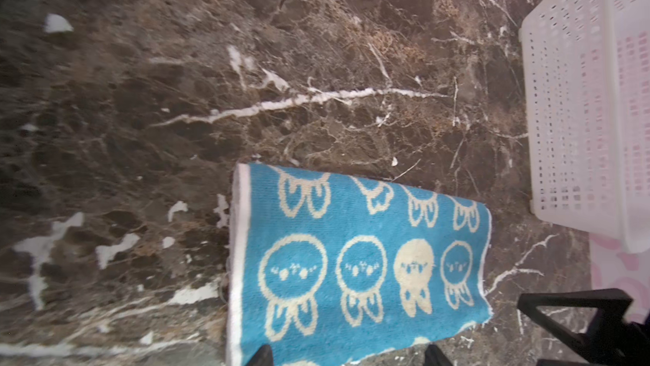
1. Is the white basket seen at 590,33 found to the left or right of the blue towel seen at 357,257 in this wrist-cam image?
right
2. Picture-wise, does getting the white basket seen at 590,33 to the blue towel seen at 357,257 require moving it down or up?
down
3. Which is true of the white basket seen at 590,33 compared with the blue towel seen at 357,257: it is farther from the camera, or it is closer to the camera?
farther
